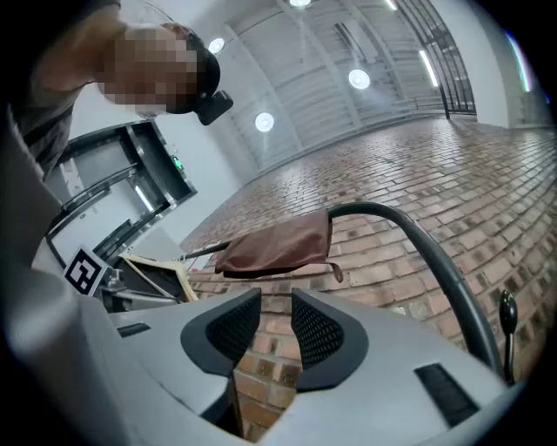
<question>Does the spot at pixel (312,145) appear closer to the camera than the spot at pixel (271,176) in this picture?</question>
<answer>No.</answer>
<question>In terms of distance to the camera, which is greater: the spot at pixel (250,109) or the spot at pixel (271,239)?</question>
<answer>The spot at pixel (250,109).</answer>
<question>What's the as-the-crow-flies distance from the spot at pixel (204,179) to the spot at pixel (250,109)?</question>
<answer>Roughly 288 centimeters.</answer>
<question>Distance of the spot at pixel (204,179) from camera < 100 centimeters?</question>
<answer>No.</answer>
<question>is the spot at pixel (256,157) further away than 600 centimeters from cam</question>
<answer>No.</answer>
<question>In this picture, how far from the camera is the spot at pixel (268,136)?</question>
<answer>Roughly 387 centimeters.</answer>
